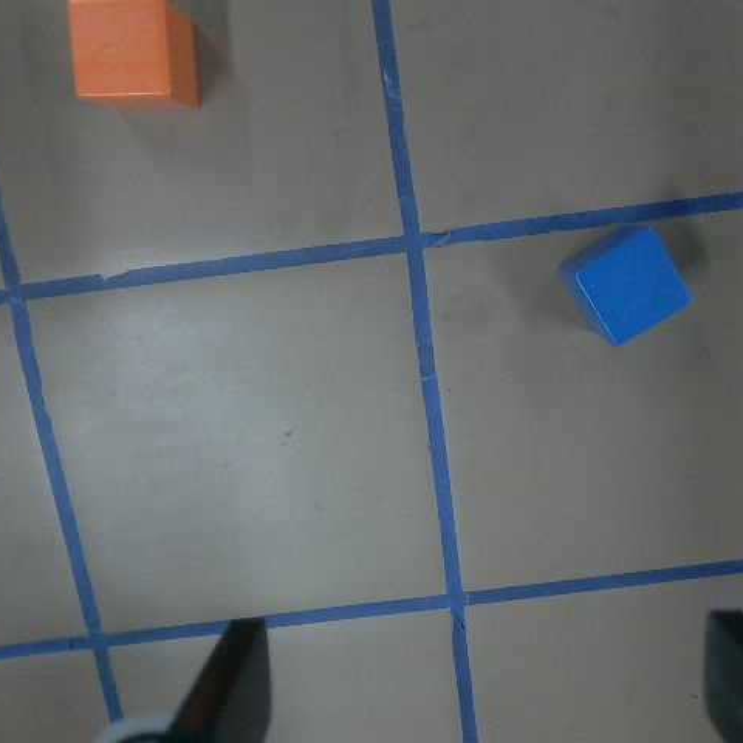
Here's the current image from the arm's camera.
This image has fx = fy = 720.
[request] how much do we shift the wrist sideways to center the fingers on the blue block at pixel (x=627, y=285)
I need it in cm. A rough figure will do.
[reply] right: 10 centimetres
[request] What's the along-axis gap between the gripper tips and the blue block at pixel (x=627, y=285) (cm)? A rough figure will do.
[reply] 24 centimetres
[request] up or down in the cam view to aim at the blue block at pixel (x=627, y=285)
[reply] up
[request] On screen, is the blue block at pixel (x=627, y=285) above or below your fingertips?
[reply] above
